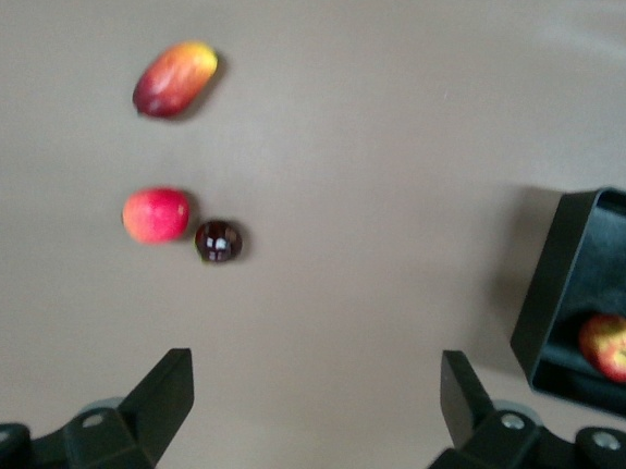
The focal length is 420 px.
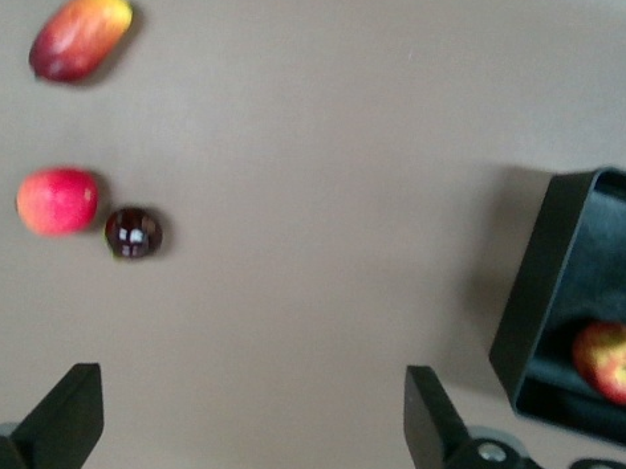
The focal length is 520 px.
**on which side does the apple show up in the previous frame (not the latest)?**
right

